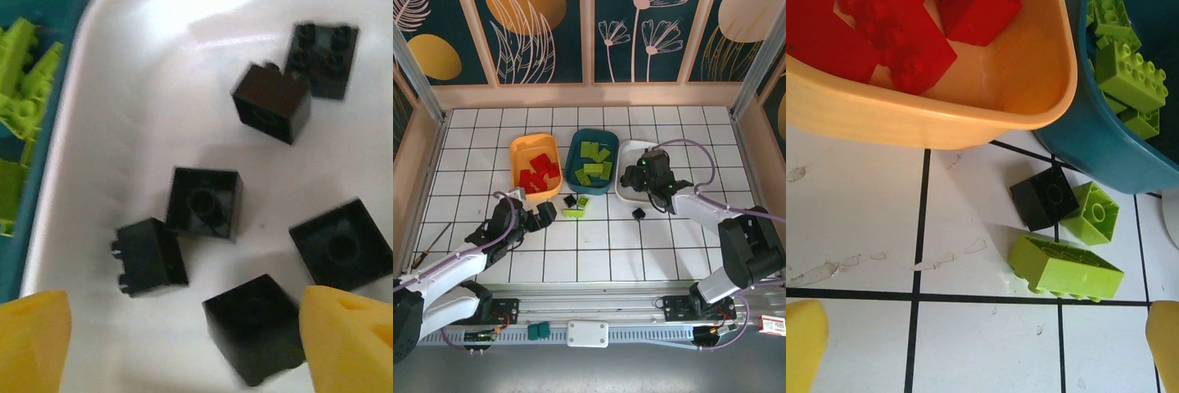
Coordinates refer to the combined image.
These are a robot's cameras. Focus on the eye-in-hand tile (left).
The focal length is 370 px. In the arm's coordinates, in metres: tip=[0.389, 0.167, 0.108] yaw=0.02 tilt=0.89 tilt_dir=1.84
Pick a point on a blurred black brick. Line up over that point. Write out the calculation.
Blurred black brick: pixel (255, 327)
Going straight down, the gripper lands at: (224, 312)
Offset right in the image ~ 0.012 m
Offset up in the image ~ -0.005 m
Image right, in the arm's axes = (cos(yaw), sin(yaw)) = (cos(0.02), sin(0.02)) = (1.000, 0.020)
Image up, in the arm's axes = (-sin(yaw), cos(yaw)) = (-0.020, 1.000)
Move = offset right * image right + offset up * image up = 0.012 * (1.000, 0.020) + (-0.005) * (-0.020, 1.000) = (0.012, -0.005) m
Target = tip + move = (0.389, 0.167) + (0.012, -0.005) = (0.401, 0.162) m
Length of the move = sqrt(0.012**2 + (-0.005)**2) = 0.013 m
Lined up to begin with (within 0.02 m)? 0.013 < 0.02, so yes
